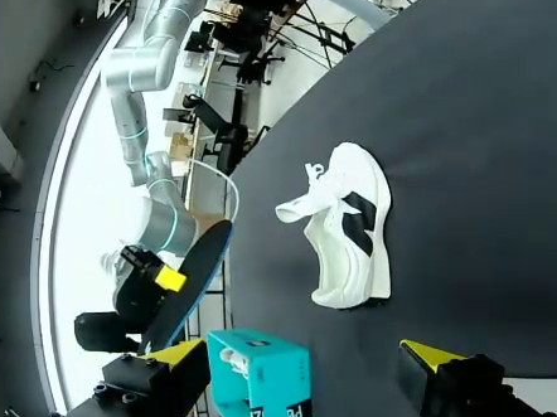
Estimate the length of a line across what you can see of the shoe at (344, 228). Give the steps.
Actual size ≈ 25.0 cm
Endpoints: (318, 165), (373, 298)
Apparent size = sqrt((373 - 318)^2 + (298 - 165)^2) = 144 px
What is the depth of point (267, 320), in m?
0.782
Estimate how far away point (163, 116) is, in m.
2.818
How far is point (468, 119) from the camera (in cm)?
29.6
